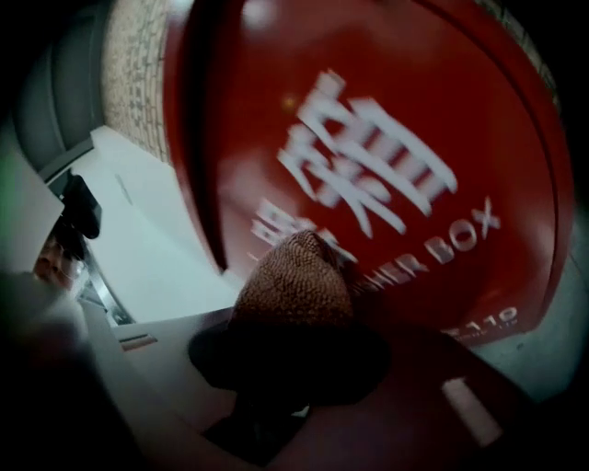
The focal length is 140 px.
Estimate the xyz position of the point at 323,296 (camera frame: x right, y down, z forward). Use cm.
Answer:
(1.9, 4.1, 8.4)

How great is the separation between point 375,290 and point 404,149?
0.103 m

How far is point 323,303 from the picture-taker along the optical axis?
81 millimetres

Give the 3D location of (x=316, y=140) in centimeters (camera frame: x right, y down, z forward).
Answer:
(0.8, -3.4, 4.4)

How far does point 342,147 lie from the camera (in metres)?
0.043

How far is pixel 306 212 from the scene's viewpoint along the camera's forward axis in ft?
0.238

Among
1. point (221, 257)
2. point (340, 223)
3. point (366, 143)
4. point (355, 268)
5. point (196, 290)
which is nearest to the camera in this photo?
point (366, 143)

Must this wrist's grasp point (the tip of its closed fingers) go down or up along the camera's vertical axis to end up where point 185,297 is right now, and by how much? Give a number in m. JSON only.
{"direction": "down", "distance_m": 0.171}

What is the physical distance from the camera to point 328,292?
0.283 ft

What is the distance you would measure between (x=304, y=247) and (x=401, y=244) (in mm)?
65

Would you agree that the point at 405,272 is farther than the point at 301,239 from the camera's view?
No

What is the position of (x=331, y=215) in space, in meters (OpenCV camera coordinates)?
(0.019, -0.009, 0.067)

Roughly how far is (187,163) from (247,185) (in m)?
0.046

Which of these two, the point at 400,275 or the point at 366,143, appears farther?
the point at 400,275

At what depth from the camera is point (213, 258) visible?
0.190m

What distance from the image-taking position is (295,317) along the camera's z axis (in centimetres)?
7.3

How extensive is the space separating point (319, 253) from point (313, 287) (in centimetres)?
2.7

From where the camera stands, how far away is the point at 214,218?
4.78 inches

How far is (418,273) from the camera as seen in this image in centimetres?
6.8

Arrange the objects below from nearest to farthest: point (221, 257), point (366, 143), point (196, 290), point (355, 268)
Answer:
1. point (366, 143)
2. point (355, 268)
3. point (221, 257)
4. point (196, 290)

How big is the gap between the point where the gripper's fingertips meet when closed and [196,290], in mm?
476

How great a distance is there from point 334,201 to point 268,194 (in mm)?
35

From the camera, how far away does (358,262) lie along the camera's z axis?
84 mm

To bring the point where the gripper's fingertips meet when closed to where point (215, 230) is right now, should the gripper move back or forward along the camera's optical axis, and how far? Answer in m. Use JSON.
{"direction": "forward", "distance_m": 0.034}

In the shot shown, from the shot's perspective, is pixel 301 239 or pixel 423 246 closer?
pixel 423 246

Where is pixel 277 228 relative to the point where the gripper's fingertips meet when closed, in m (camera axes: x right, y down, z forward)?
(-0.006, -0.057, 0.002)
